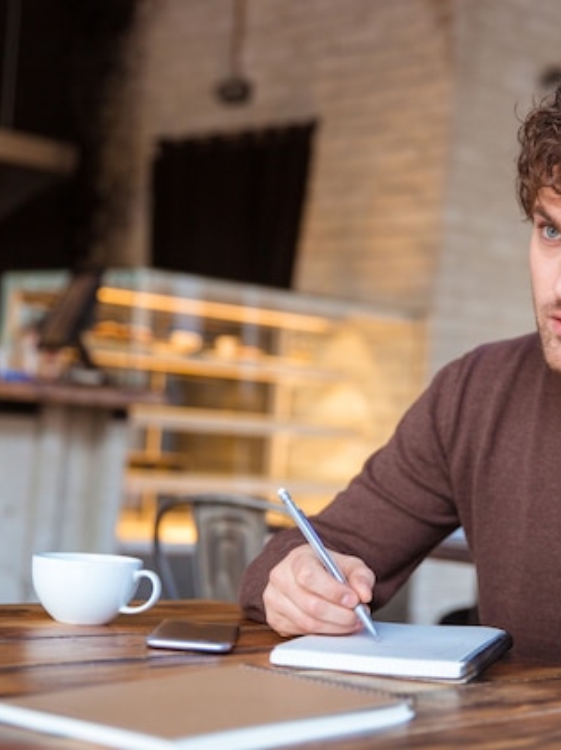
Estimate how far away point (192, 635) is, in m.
1.39
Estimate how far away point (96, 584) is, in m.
1.47
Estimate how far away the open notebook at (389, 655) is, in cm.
131.4
